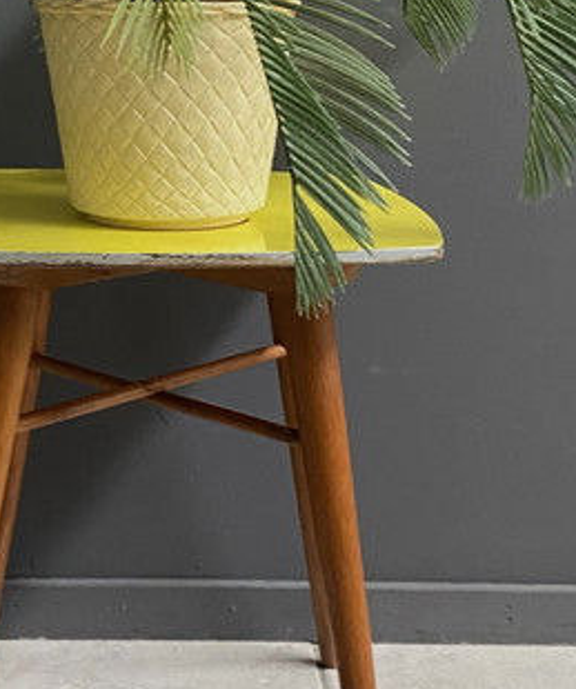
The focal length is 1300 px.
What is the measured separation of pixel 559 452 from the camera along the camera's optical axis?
152 cm

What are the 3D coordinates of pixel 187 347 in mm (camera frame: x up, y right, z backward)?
(-4, -113, -1454)

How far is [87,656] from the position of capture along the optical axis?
147 centimetres

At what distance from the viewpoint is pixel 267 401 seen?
4.85 feet

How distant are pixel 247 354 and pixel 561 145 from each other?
395 mm

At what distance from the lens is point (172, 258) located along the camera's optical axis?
3.18 feet

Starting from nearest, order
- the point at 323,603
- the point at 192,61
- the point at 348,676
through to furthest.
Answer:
1. the point at 192,61
2. the point at 348,676
3. the point at 323,603

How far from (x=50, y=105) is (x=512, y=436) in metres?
0.64

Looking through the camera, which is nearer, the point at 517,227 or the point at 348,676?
the point at 348,676

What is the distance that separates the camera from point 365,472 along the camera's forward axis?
1.51 m

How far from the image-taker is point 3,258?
3.13 feet

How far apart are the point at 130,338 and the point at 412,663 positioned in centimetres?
49

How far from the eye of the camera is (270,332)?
4.78ft

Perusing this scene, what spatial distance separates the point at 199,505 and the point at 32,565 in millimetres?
204

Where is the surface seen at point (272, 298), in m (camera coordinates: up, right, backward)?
(0.04, -0.01, -1.15)

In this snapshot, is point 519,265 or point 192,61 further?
point 519,265

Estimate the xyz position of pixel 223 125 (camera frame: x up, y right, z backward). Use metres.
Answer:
(0.17, -0.05, -1.00)

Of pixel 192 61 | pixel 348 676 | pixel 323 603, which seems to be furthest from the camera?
pixel 323 603

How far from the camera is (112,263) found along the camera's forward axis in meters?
0.97

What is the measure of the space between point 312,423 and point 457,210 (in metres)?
0.45

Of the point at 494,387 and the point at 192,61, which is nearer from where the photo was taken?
the point at 192,61

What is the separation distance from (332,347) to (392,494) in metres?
0.46

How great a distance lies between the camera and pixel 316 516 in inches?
43.3
